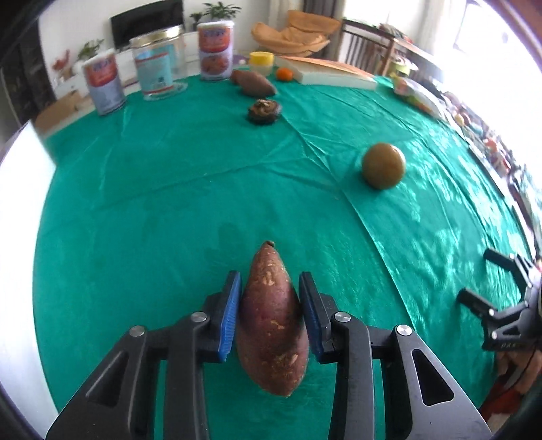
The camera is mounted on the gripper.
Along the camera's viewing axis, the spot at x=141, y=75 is 229 millimetres out.
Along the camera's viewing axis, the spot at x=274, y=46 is 1263 millimetres out.
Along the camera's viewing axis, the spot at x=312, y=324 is 80 millimetres out.
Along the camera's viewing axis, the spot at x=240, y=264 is 148 millimetres out.
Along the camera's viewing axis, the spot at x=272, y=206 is 176 millimetres out.
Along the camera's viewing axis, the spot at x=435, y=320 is 128 millimetres out.
